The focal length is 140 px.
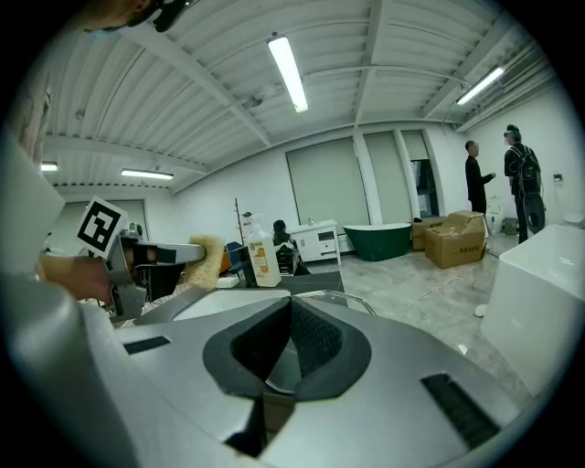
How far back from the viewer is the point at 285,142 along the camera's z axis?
2.81 m

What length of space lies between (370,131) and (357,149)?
573 mm

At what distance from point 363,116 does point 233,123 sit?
2590mm

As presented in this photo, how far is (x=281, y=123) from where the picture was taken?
2383 mm

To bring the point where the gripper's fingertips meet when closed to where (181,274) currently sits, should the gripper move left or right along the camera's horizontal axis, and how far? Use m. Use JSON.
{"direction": "left", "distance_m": 0.179}

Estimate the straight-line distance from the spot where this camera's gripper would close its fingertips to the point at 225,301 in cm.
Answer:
54.9

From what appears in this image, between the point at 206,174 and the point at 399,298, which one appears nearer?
the point at 399,298

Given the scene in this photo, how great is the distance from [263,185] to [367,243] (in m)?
2.60

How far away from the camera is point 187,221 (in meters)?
3.88

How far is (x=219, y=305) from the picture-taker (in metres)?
0.48

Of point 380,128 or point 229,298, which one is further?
point 380,128

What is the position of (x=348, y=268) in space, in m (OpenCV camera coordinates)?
(0.987, 0.634, 2.262)

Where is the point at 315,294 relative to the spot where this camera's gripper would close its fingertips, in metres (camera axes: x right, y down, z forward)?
(0.085, 0.152, 0.317)

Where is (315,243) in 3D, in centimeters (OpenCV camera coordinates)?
(44.4, 21.9, 253.8)

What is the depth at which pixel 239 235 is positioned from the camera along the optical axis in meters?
3.47

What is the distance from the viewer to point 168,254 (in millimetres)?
154

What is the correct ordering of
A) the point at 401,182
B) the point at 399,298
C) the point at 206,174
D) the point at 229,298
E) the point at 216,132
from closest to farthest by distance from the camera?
1. the point at 229,298
2. the point at 399,298
3. the point at 216,132
4. the point at 401,182
5. the point at 206,174

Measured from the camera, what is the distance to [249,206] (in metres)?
3.34

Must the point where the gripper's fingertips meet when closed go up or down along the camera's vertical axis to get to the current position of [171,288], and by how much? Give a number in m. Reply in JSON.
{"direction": "down", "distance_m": 0.041}

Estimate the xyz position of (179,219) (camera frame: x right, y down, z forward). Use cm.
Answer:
(-384.0, -41.1, 396.3)

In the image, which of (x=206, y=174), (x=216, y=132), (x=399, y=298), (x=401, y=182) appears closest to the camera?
(x=399, y=298)

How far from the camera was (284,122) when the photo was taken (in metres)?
2.37

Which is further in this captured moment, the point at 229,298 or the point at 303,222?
the point at 303,222

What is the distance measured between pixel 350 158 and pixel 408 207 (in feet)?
5.59

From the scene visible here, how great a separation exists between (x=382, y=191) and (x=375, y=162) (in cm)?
66.9

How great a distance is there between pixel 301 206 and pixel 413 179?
2.63 metres

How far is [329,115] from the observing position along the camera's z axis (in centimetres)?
227.8
